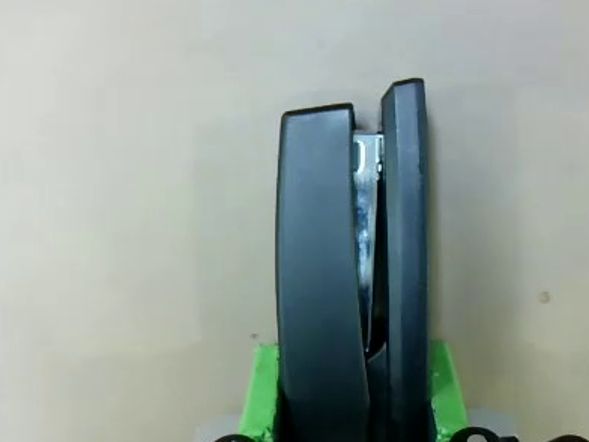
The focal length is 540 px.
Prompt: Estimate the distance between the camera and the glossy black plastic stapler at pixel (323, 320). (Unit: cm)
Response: 12.5

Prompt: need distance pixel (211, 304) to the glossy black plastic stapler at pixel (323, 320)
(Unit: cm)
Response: 5.2

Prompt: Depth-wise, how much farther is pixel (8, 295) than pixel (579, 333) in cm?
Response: 3.3

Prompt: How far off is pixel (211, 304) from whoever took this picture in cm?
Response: 16.5

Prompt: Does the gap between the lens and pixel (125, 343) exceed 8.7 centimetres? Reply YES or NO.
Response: YES

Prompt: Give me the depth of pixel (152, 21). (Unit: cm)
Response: 16.4

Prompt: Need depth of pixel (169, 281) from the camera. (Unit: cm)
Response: 16.8

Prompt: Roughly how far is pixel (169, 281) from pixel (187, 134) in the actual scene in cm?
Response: 4.6

